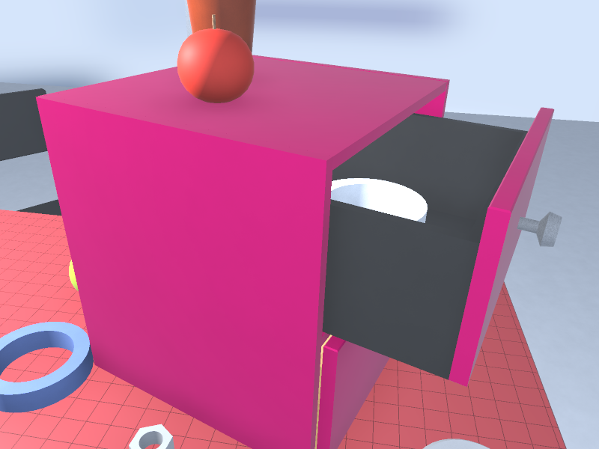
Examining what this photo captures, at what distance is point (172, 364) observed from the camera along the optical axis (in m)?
0.455

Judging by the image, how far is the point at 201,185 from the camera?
1.132ft

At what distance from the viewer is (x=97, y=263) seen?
449mm

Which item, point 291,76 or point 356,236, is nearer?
point 356,236

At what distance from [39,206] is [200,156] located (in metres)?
1.620

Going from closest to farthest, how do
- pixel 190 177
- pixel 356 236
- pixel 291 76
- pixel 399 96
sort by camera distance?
pixel 356 236 < pixel 190 177 < pixel 399 96 < pixel 291 76

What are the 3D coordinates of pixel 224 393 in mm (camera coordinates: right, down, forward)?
(-65, 149, 432)

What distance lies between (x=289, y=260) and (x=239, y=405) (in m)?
0.169

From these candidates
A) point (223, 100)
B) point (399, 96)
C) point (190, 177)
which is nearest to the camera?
point (190, 177)

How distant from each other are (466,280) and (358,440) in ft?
0.784

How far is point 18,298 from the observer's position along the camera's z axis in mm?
630

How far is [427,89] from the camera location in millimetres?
465

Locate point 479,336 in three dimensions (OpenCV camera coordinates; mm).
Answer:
(109, 68, 299)

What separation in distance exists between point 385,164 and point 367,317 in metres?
0.257

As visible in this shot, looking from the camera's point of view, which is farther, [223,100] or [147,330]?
[147,330]

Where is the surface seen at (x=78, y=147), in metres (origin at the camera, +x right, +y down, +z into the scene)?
(-0.178, -0.062, 0.396)

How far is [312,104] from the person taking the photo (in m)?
0.404

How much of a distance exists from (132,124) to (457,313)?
256mm

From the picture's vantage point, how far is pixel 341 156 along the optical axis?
1.002 ft

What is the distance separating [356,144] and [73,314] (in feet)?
1.486

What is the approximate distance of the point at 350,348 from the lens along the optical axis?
389 millimetres

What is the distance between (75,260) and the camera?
0.466 meters
